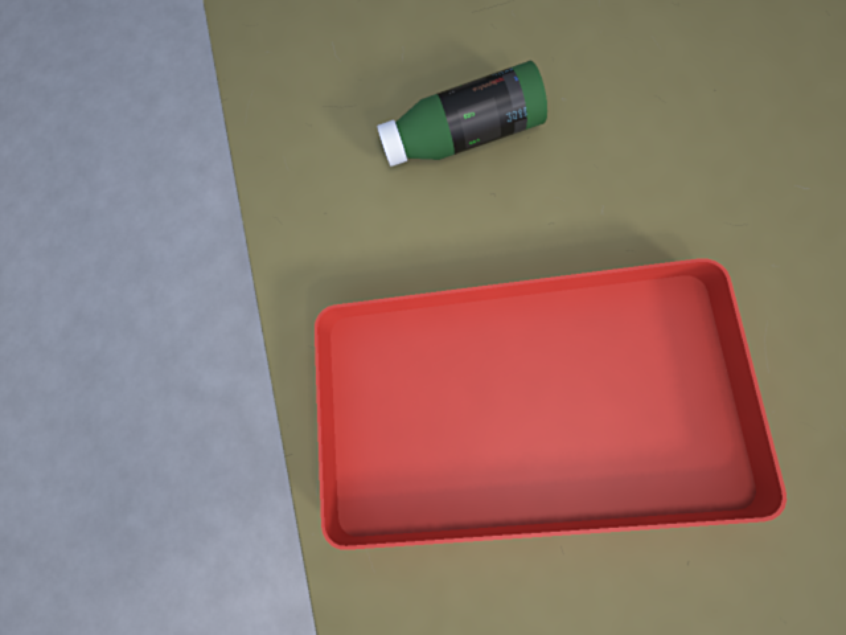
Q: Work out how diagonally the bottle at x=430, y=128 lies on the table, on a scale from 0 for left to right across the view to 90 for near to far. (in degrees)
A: 17
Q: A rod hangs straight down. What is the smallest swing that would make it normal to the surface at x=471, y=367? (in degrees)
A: 0
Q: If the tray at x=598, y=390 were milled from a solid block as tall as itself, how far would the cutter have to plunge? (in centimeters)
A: 3
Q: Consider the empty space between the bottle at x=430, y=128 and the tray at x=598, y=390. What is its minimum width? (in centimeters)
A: 10
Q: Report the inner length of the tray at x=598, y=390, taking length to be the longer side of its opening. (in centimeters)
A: 26
